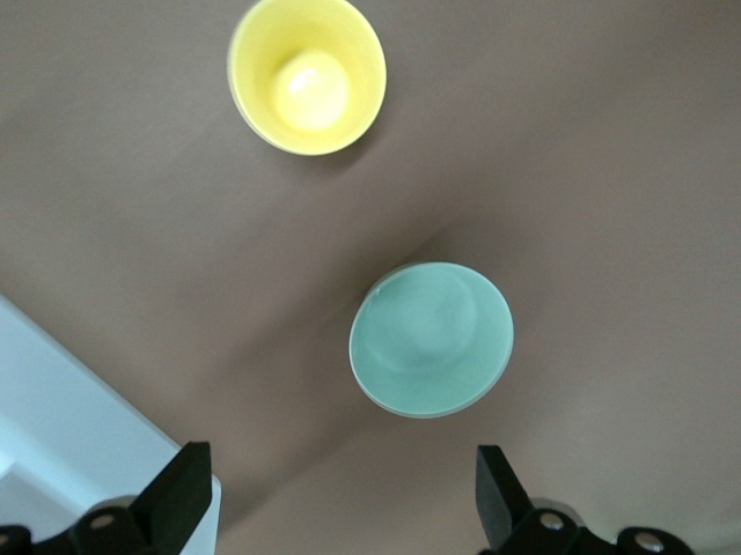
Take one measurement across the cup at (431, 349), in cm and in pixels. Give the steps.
Actual size ≈ 11.8 cm
Edge pixels: (431, 263), (431, 416)
Size in pixels = 416 - 263 = 153 px
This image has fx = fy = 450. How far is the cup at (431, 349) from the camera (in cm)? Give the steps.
Depth = focal length * actual size / size in pixels = 450 * 11.8 / 153 = 34.7 cm
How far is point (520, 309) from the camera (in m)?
0.37
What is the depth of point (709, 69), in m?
0.33
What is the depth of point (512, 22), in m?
0.30
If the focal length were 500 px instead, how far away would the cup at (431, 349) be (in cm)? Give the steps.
Depth = focal length * actual size / size in pixels = 500 * 11.8 / 153 = 38.6 cm
